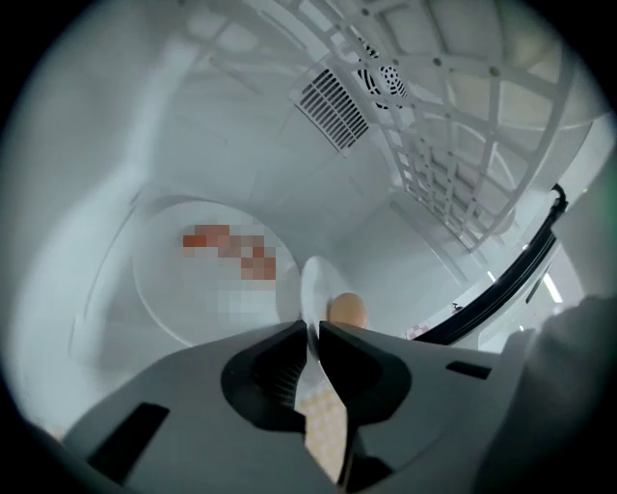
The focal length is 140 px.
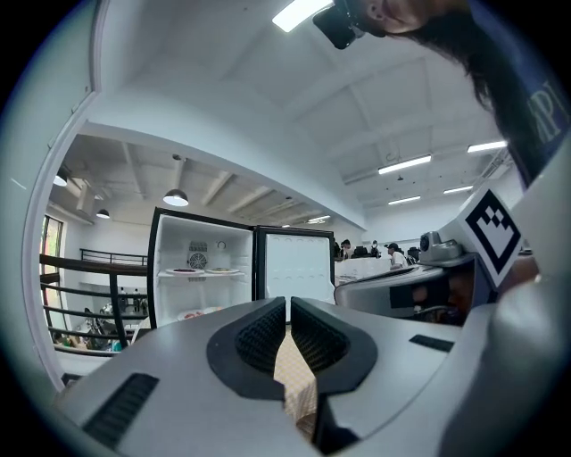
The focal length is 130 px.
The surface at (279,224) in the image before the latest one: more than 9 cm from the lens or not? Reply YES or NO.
YES.
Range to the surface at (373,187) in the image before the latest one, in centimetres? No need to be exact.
21 cm.
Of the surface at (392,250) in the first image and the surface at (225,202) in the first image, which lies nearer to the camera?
The surface at (225,202) in the first image.
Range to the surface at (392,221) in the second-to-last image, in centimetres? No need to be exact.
23 cm.
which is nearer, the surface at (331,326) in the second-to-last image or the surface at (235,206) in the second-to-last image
The surface at (331,326) in the second-to-last image.
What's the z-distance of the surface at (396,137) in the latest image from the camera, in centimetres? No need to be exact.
224 cm.
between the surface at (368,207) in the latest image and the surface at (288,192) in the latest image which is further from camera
The surface at (368,207) in the latest image.
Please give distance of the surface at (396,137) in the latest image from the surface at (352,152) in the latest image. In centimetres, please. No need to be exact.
115 cm.
